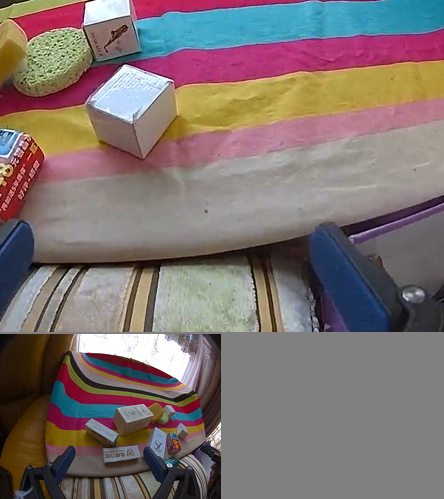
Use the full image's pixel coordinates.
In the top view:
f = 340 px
**Question:** Give me the range from the camera to the silver cube seen at [132, 110].
**Answer:** The depth is 20 centimeters.

**Question:** More than 3 centimeters wide: is that true of the silver cube seen at [132, 110]?
**Answer:** Yep.

**Question:** From the camera, how far is the small white box seen at [110, 28]?
**Answer:** I'd say 26 centimeters.

